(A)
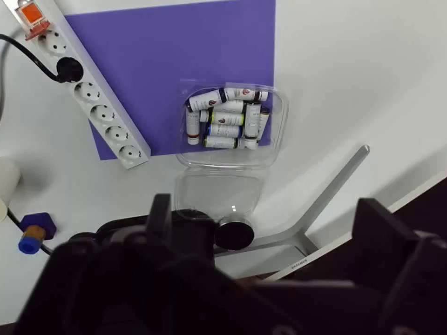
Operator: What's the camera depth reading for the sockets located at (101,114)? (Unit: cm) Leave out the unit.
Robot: 56.0
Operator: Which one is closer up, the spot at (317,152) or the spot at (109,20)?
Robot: spot at (109,20)
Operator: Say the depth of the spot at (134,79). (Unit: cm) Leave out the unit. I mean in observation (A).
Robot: 56.7
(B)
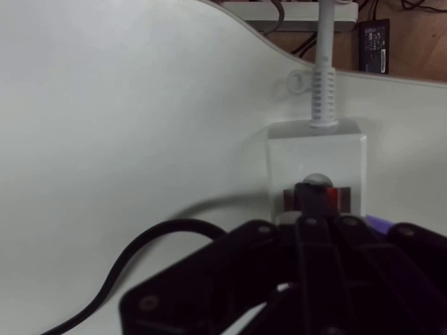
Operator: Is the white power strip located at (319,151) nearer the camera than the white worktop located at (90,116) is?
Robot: Yes.
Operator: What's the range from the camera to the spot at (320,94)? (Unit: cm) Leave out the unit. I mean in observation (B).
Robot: 17.7
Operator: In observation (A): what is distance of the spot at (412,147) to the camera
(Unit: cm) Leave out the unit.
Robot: 71.4
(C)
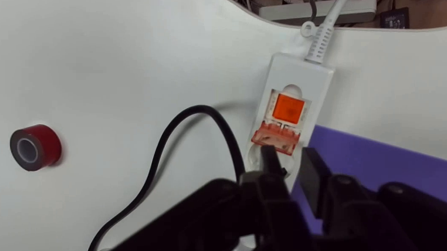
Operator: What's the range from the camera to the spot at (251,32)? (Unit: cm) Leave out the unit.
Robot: 28.1
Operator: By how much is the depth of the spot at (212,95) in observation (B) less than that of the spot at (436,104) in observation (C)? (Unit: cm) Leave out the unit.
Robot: 4.8
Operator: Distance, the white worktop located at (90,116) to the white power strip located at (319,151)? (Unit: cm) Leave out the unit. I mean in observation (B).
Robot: 14.2
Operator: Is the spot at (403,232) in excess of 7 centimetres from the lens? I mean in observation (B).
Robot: Yes.
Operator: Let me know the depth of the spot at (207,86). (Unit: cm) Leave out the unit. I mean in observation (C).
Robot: 30.9
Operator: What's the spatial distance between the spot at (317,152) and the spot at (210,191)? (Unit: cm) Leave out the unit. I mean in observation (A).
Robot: 22.8
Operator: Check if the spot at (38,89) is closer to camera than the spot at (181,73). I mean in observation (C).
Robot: No.
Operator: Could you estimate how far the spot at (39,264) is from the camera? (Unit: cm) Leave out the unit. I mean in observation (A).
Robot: 79.6
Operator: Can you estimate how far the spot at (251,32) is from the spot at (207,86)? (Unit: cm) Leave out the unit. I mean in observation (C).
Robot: 6.7
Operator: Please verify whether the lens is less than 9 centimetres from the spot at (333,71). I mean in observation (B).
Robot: No.
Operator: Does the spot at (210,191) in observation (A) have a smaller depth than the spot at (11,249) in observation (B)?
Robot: No.
